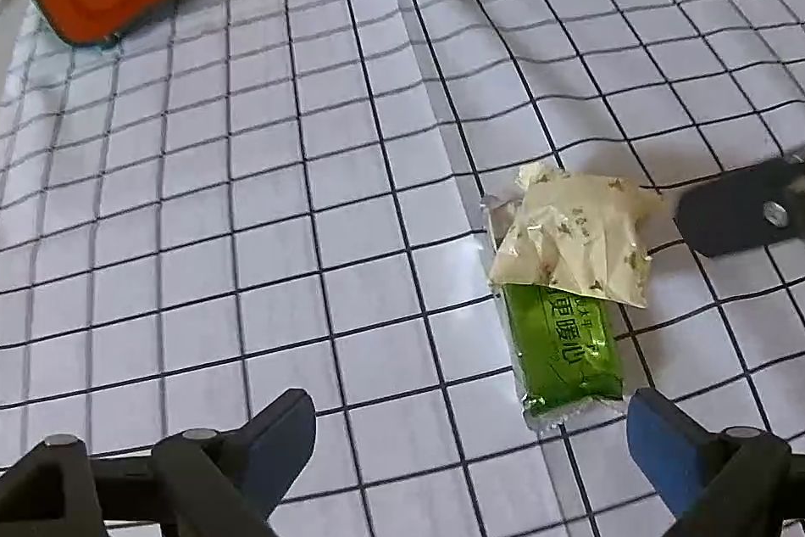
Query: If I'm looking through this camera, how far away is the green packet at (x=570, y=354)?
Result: I'd estimate 27.9 cm.
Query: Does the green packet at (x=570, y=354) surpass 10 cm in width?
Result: no
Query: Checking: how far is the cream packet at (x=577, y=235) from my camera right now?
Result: Roughly 26.6 cm from the viewpoint.
